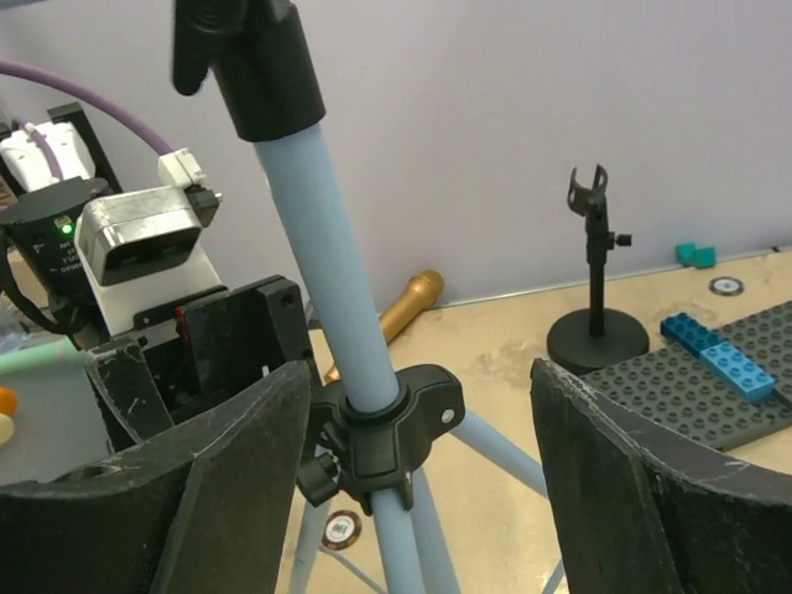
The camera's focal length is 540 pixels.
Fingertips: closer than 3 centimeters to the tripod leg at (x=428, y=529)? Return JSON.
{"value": false}
